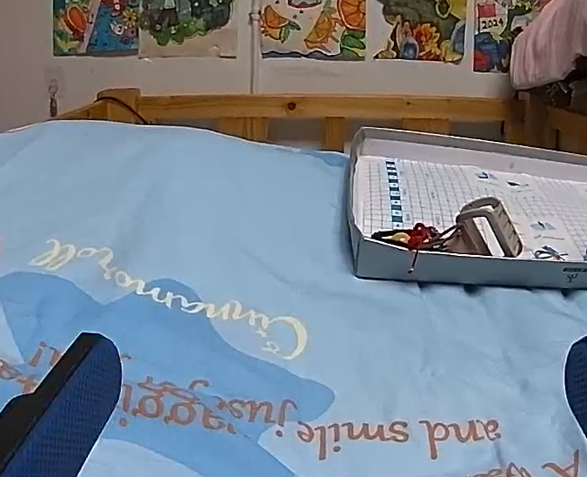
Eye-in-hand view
Operator: Is pixel (78, 86) out past 100 centimeters from the camera? Answer in JSON.
Robot: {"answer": true}
Operator: How far is pixel (257, 149) from where the picture was taken? (in cm) Answer in JSON.
Robot: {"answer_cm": 55.9}
Operator: how much further back is pixel (305, 255) compared to pixel (2, 286)
(in cm) Answer in JSON.
Robot: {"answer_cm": 14.7}
Operator: Which object lies further away from the lens, pixel (458, 469) or pixel (386, 30)? Answer in JSON.
Robot: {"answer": "pixel (386, 30)"}
Operator: I need to know if pixel (83, 70) is closer than 300 centimeters to the camera. Answer in JSON.
Robot: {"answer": true}
Operator: Measure the straight-line distance from pixel (257, 149) to pixel (2, 286). (in cm) Answer in JSON.
Robot: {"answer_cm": 32.6}
